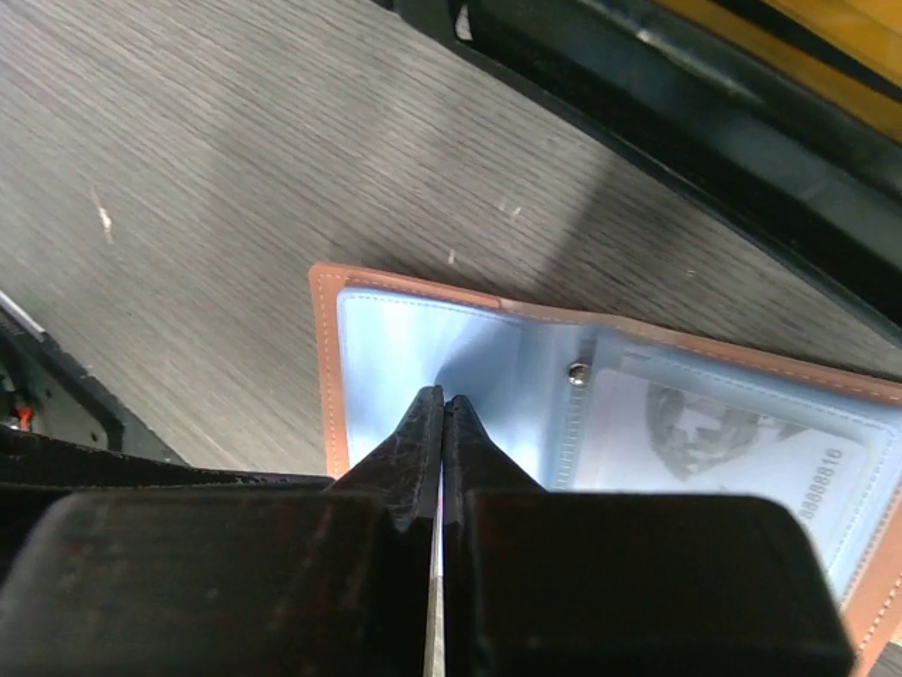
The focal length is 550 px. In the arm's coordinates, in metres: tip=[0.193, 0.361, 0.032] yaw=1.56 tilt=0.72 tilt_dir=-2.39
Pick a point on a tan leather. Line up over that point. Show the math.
Tan leather: pixel (871, 610)
Going straight down, the gripper lands at: (471, 383)
Gap right in the image ≈ 0.103 m
Gap up in the image ≈ -0.028 m
Image right, in the arm's axes = (cos(yaw), sin(yaw)) = (cos(1.56), sin(1.56)) = (0.011, 1.000)
Image up, in the arm's axes = (-sin(yaw), cos(yaw)) = (-1.000, 0.011)
Move = gap right × image right + gap up × image up = 0.103 × (0.011, 1.000) + (-0.028) × (-1.000, 0.011) = (0.029, 0.103) m
New position = tip + move = (0.193, 0.361) + (0.029, 0.103) = (0.222, 0.464) m
Distance to move = √(0.029² + 0.103²) = 0.107 m
Lined up before the move (within 0.02 m)? 0.107 ≥ 0.02, so no
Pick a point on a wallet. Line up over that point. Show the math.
Wallet: pixel (602, 402)
Going straight down, the gripper lands at: (471, 383)
Gap right in the image ≈ 0.041 m
Gap up in the image ≈ 0.008 m (measured parallel to the ground, though from here the point appears below the landing spot)
Image right, in the arm's axes = (cos(yaw), sin(yaw)) = (cos(1.56), sin(1.56)) = (0.011, 1.000)
Image up, in the arm's axes = (-sin(yaw), cos(yaw)) = (-1.000, 0.011)
Move = gap right × image right + gap up × image up = 0.041 × (0.011, 1.000) + 0.008 × (-1.000, 0.011) = (-0.008, 0.041) m
New position = tip + move = (0.193, 0.361) + (-0.008, 0.041) = (0.185, 0.402) m
Distance to move = √((-0.008)² + 0.041²) = 0.042 m
Lined up before the move (within 0.02 m)? 0.042 ≥ 0.02, so no
